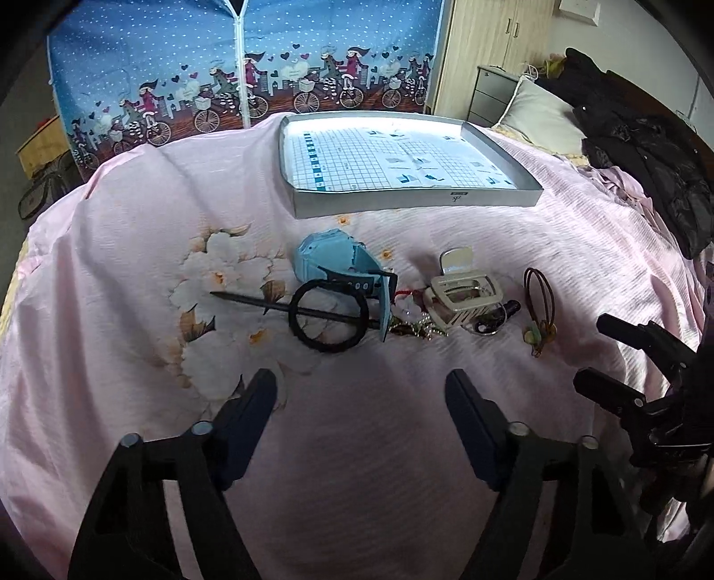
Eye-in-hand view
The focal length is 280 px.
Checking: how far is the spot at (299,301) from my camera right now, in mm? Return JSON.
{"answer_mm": 213}
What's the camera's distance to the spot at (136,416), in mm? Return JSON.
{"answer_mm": 114}
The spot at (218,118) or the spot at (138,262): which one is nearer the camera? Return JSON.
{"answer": "spot at (138,262)"}
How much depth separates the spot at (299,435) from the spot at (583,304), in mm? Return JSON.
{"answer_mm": 90}
